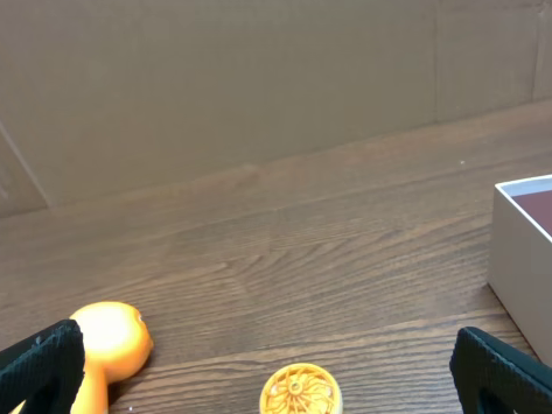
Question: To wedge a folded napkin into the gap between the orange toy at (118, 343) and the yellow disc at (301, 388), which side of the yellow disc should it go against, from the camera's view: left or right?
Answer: Left

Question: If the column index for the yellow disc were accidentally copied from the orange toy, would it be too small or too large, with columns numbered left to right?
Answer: Too small

